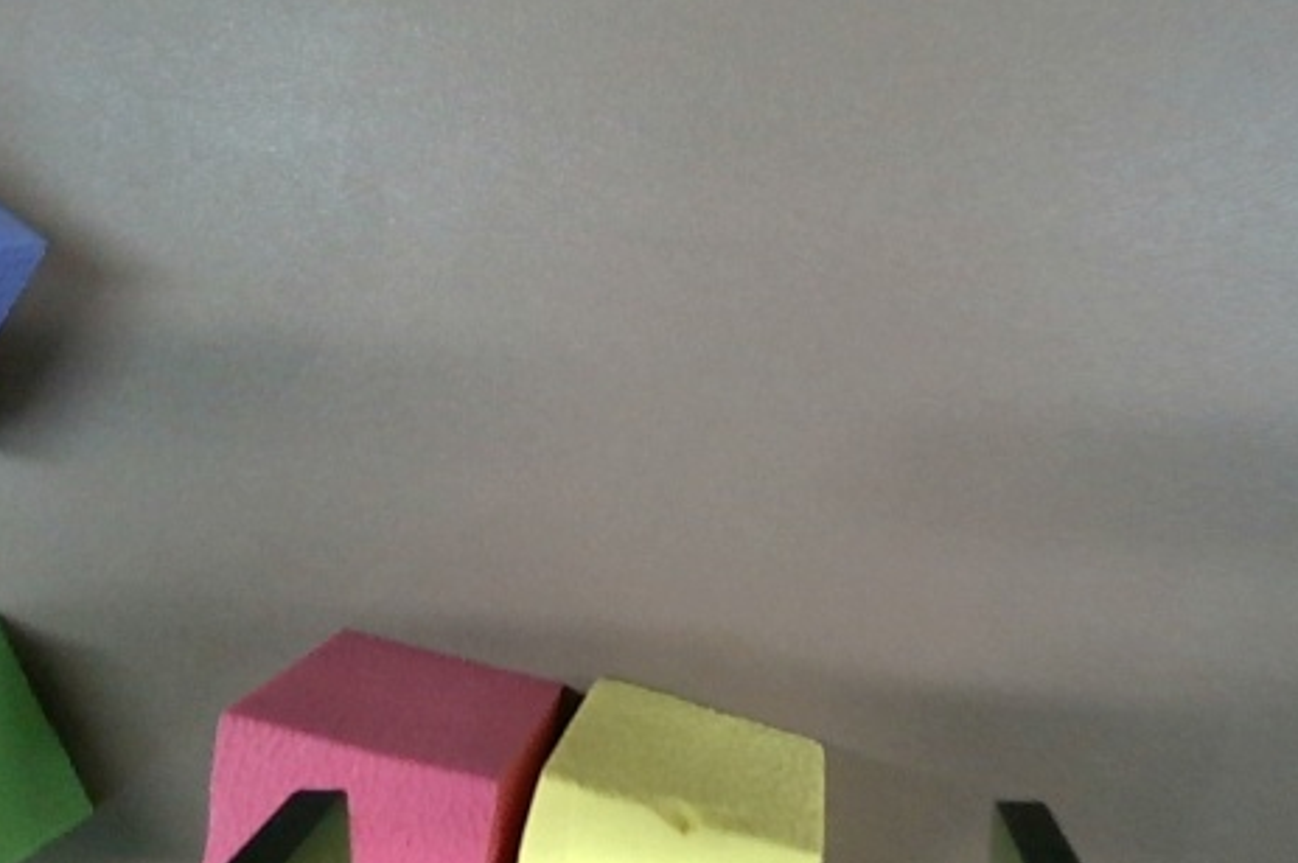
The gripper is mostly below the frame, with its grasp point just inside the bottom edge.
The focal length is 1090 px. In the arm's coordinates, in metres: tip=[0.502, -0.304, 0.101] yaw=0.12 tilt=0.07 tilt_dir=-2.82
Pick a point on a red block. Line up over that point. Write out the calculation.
Red block: at (382, 827)
Going straight down, the gripper lands at: (730, 652)
Offset right in the picture ~ -0.066 m
Offset up in the picture ~ -0.020 m
Picture right, in the arm's axes = (cos(yaw), sin(yaw)) = (cos(0.12), sin(0.12)) = (0.993, 0.120)
Picture up, in the arm's axes = (-sin(yaw), cos(yaw)) = (-0.120, 0.993)
Move = offset right * picture right + offset up * picture up = -0.066 * (0.993, 0.120) + (-0.020) * (-0.120, 0.993) = (-0.063, -0.028) m
New position = tip + move = (0.502, -0.304) + (-0.063, -0.028) = (0.439, -0.332) m
Distance to move = sqrt((-0.063)**2 + (-0.028)**2) = 0.069 m
Already lined up (within 0.02 m)? 0.069 >= 0.02, so no
